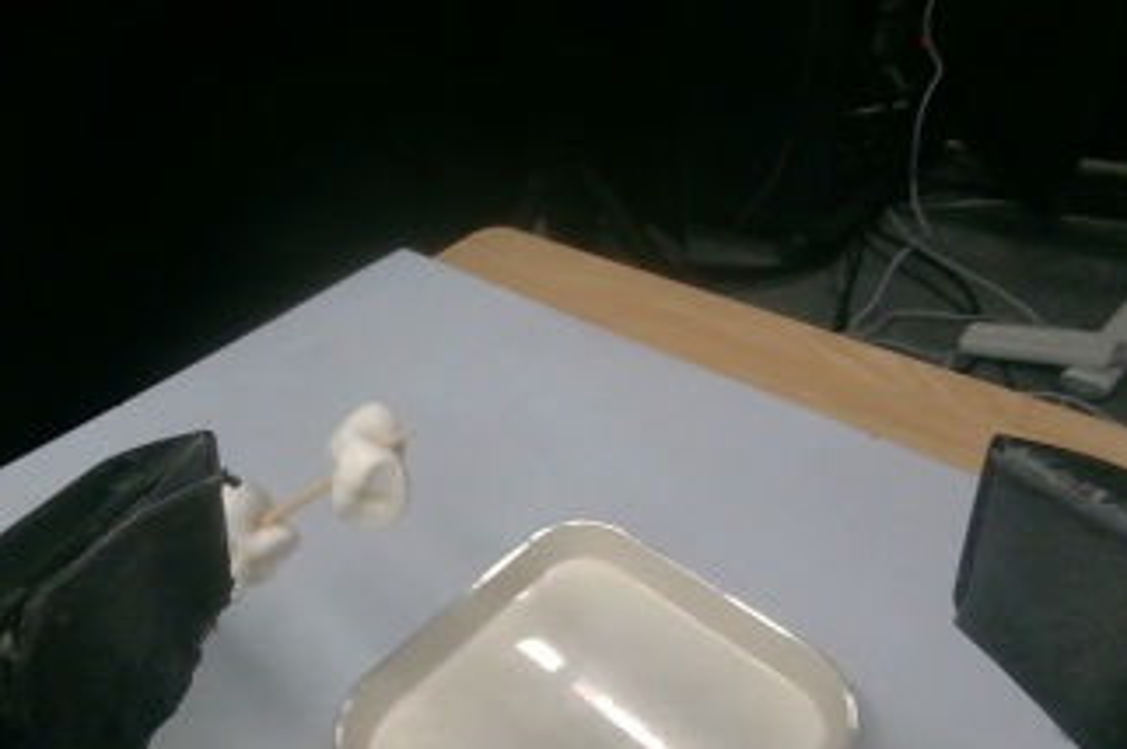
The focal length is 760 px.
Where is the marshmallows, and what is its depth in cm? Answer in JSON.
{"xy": [372, 467], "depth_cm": 17.3}
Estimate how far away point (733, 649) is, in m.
0.301
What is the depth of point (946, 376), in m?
0.432
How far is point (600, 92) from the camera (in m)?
1.469
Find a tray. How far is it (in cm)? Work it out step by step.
Pixel: (351, 726)
Edge pixels: (362, 680), (841, 680)
Size in pixels = 841 - 362 = 479 px
Physical size ≈ 17.9 cm
Distance = focal length · physical size / size in pixels = 760 · 17.9 / 479 = 28.4 cm
